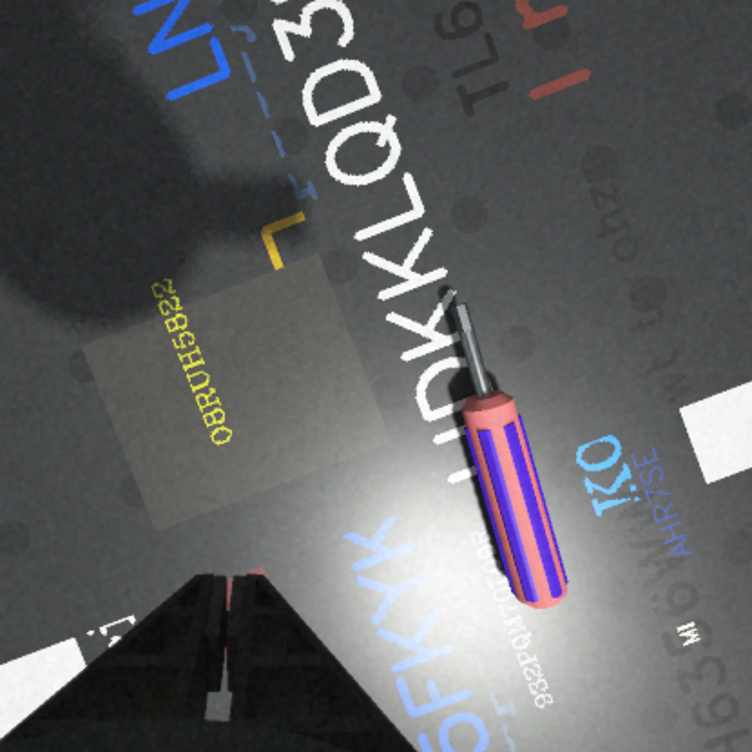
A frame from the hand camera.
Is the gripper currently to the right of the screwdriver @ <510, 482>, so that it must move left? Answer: no
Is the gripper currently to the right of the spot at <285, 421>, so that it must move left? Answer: no
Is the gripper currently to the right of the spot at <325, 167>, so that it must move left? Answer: no
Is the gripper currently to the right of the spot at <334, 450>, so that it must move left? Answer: no
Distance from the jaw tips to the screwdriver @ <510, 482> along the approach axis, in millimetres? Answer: Looking down the gripper's axis, the fingertips are behind the screwdriver @ <510, 482> by 93 mm.
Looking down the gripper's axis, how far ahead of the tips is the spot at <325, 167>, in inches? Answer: The approach-axis offset between the TCP and the spot at <325, 167> is 5.5 in.
